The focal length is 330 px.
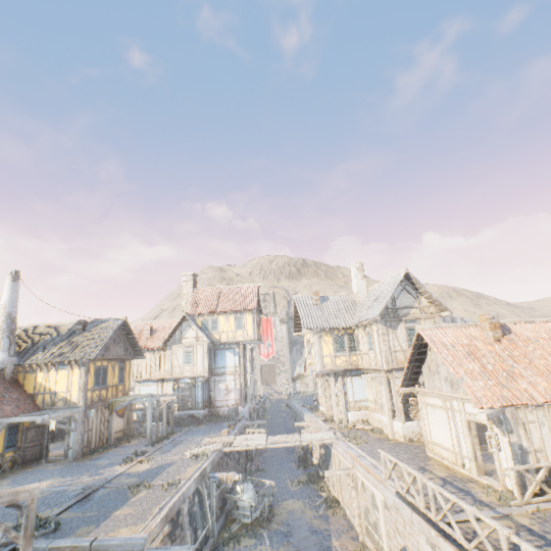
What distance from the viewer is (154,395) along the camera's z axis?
24.7 metres

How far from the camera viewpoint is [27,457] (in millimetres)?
19467

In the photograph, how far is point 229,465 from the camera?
70.1ft

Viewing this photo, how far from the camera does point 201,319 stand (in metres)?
32.5

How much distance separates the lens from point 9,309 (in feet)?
71.3

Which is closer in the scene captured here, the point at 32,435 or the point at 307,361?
the point at 32,435

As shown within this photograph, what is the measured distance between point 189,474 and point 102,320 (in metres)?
14.2

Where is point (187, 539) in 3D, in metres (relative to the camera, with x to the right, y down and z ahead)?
(-3.53, 10.61, 13.15)

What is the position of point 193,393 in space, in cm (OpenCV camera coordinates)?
(-765, 1112, 3056)

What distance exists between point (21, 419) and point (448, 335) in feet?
72.9

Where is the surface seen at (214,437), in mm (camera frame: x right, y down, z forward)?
(-4179, 11256, 22617)

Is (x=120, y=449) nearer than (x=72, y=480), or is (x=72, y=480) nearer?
(x=72, y=480)

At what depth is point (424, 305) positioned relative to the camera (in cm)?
2099

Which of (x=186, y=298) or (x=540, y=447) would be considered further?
(x=186, y=298)

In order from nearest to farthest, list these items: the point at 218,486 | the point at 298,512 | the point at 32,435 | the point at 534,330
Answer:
1. the point at 534,330
2. the point at 218,486
3. the point at 298,512
4. the point at 32,435

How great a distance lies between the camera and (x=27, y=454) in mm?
19482

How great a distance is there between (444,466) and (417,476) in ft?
16.9

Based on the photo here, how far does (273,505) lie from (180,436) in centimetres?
880

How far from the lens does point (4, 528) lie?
238 inches

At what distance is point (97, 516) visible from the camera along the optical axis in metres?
12.0

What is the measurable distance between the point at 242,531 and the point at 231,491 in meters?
3.89

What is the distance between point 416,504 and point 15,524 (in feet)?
44.6

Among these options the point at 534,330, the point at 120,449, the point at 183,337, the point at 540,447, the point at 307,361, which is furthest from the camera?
the point at 183,337
